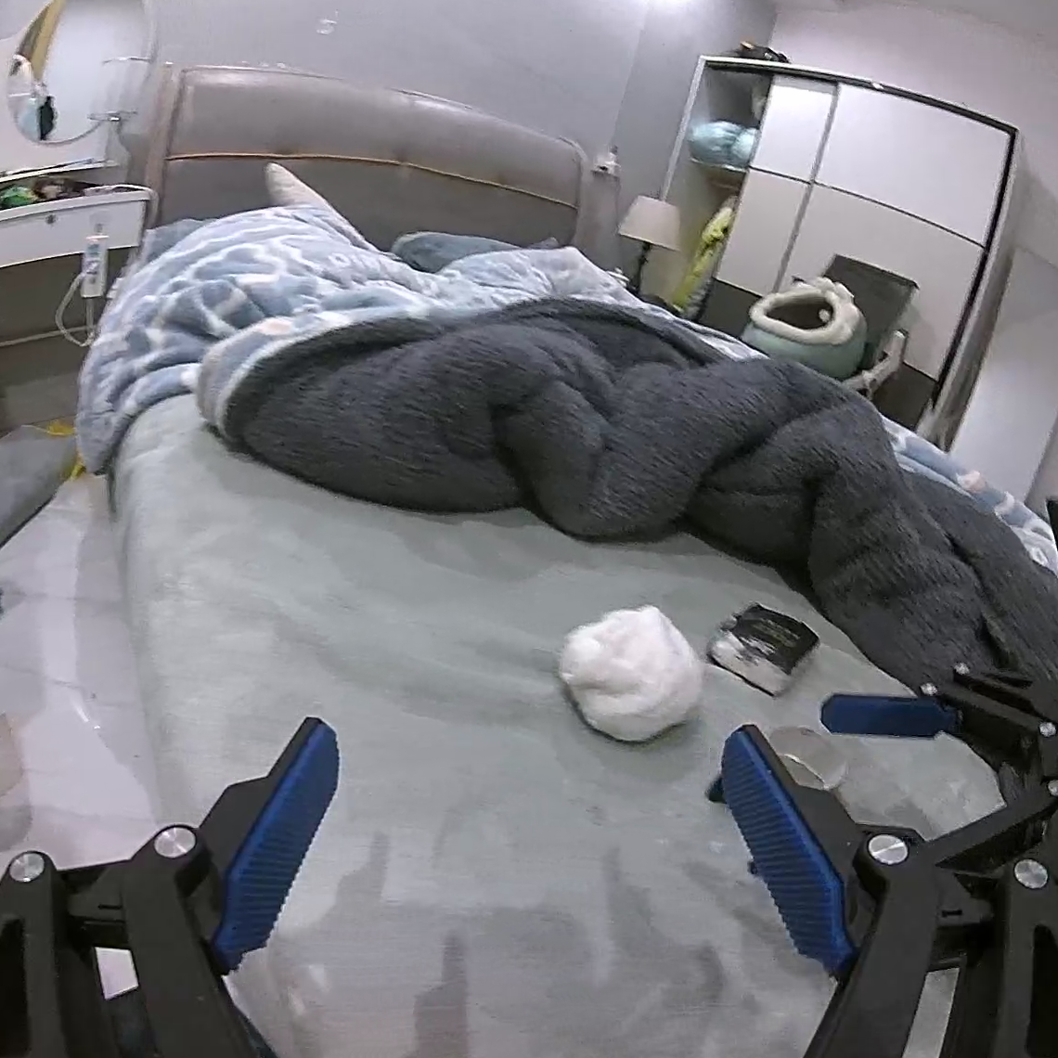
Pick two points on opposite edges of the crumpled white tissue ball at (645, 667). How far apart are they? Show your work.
Actual size ≈ 6.3 cm
Endpoints: (573, 705), (689, 645)
Size in pixels = √((689 − 573)² + (705 − 645)²) = 131 px
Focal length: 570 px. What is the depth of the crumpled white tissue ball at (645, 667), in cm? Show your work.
Depth = focal length × actual size / size in pixels = 570 × 6.3 / 131 = 27.4 cm
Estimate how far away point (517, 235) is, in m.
1.727
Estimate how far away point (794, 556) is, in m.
0.436
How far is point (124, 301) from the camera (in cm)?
65.3
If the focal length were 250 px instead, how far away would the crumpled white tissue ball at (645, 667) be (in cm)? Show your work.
Depth = focal length × actual size / size in pixels = 250 × 6.3 / 131 = 12.0 cm
